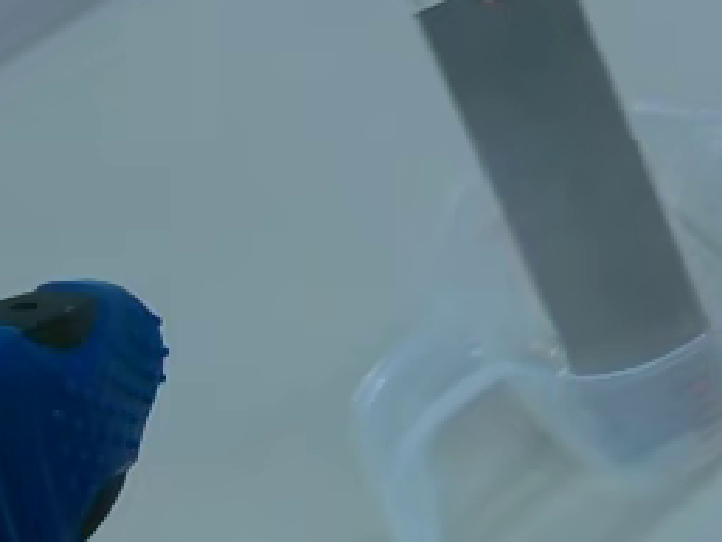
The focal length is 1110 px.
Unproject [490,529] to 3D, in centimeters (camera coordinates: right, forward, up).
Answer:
(4.1, 34.2, -8.1)

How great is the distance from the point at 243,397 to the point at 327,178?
0.339 ft

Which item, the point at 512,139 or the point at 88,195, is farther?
the point at 88,195

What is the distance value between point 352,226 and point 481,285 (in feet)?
0.21

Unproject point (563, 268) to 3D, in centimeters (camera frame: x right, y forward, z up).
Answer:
(6.0, 32.1, 0.1)

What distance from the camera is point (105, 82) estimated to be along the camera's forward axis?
54.5 centimetres

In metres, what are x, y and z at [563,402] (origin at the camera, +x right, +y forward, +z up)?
(0.056, 0.299, -0.036)

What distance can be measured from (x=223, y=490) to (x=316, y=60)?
0.21 metres

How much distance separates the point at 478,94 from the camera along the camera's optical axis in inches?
12.22

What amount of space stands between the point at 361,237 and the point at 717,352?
171 millimetres

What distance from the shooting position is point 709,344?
291mm

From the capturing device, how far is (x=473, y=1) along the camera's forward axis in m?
0.30

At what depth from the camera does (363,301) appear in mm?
414

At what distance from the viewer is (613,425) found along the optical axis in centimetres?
31.5

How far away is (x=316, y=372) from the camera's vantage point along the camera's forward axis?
402 millimetres

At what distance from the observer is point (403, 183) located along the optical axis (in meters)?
0.44

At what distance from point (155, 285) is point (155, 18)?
17.2 cm

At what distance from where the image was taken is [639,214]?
12.54 inches

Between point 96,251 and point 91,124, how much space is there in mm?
80
